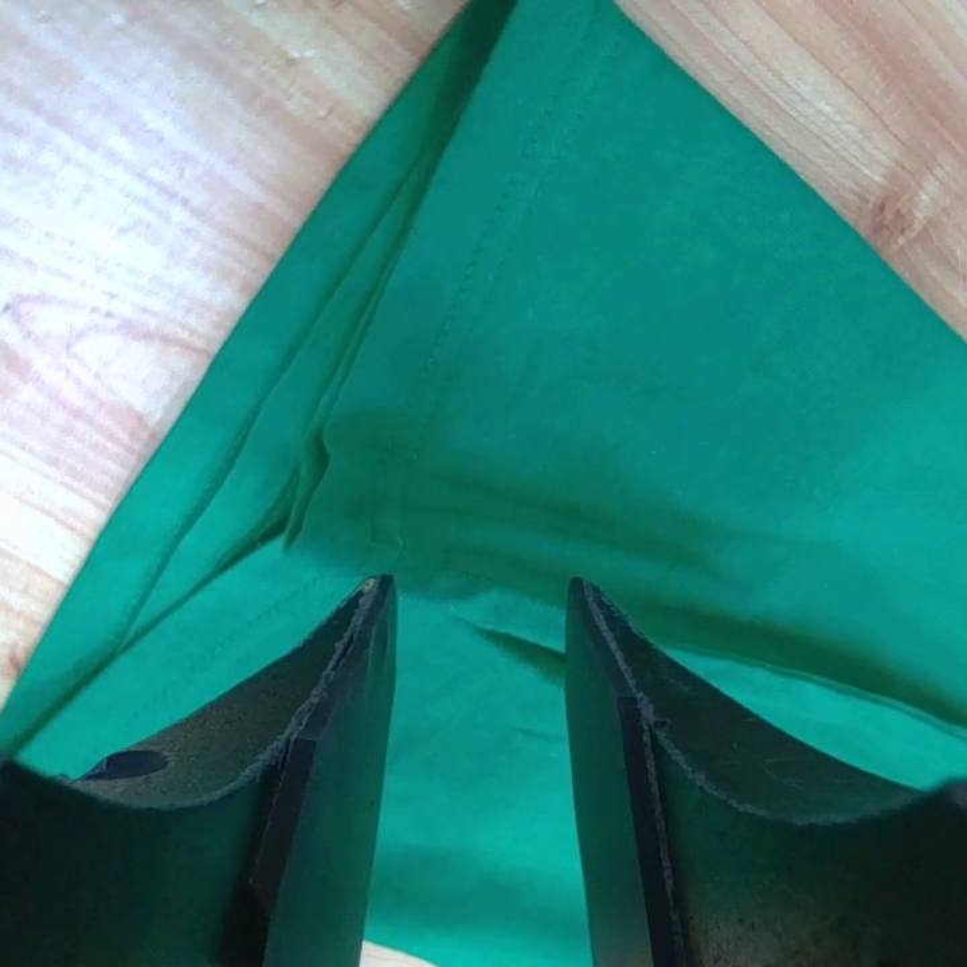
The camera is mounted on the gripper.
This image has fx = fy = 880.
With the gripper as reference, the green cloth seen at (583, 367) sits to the right.
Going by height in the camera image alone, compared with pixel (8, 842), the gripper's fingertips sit higher.
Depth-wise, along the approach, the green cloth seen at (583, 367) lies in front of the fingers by 6.9 centimetres.
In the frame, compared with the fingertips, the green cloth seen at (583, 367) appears higher.
